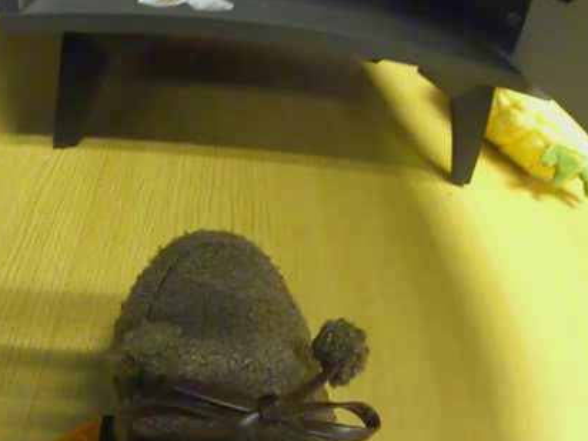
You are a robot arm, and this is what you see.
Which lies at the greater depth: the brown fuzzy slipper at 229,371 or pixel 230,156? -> Pixel 230,156
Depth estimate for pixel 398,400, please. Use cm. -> 22.6 cm
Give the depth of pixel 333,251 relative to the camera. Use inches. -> 11.5 in
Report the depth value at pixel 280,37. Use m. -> 0.250 m
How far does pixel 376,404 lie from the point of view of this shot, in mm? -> 221 mm
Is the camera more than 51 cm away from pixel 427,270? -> No
